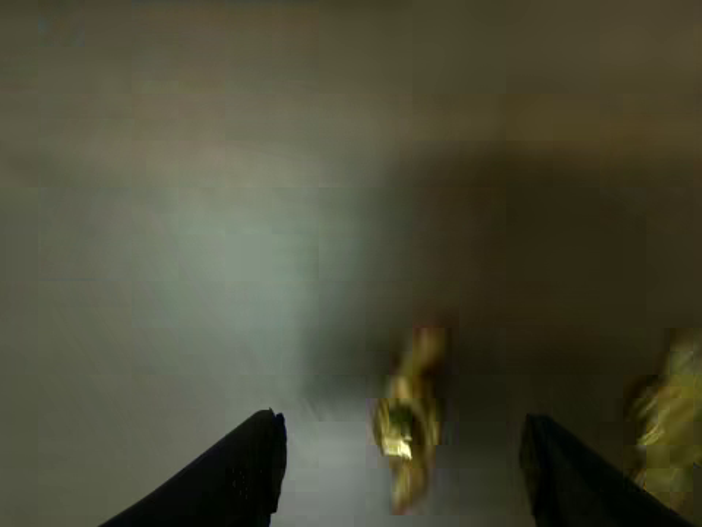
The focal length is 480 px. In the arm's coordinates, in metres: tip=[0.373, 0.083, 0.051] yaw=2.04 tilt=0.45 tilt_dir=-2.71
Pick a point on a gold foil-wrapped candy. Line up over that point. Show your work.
Gold foil-wrapped candy: at (407, 425)
Where the gripper would land: (409, 352)
Gap right in the picture ≈ -0.001 m
Gap up in the picture ≈ -0.021 m
Picture right, in the arm's axes = (cos(yaw), sin(yaw)) = (cos(2.04), sin(2.04)) = (-0.452, 0.892)
Picture up, in the arm's axes = (-sin(yaw), cos(yaw)) = (-0.892, -0.452)
Move = gap right * picture right + gap up * picture up = -0.001 * (-0.452, 0.892) + (-0.021) * (-0.892, -0.452) = (0.019, 0.009) m
Goal = tip + move = (0.373, 0.083) + (0.019, 0.009) = (0.392, 0.092) m
Length of the move = sqrt(0.019^2 + 0.009^2) = 0.021 m
Lined up before the move (within 0.02 m)? 0.021 >= 0.02, so no
